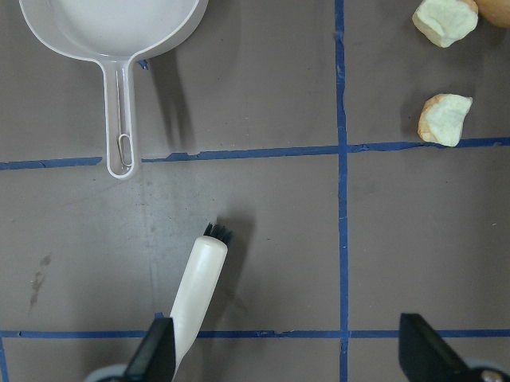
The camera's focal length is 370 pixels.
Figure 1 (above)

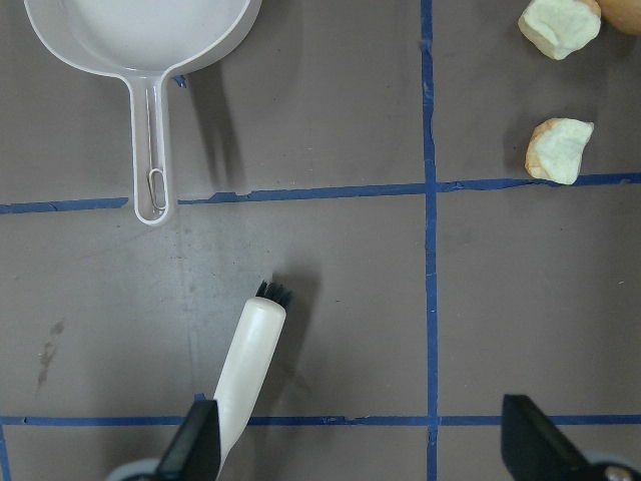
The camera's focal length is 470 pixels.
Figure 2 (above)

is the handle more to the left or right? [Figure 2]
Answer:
Left.
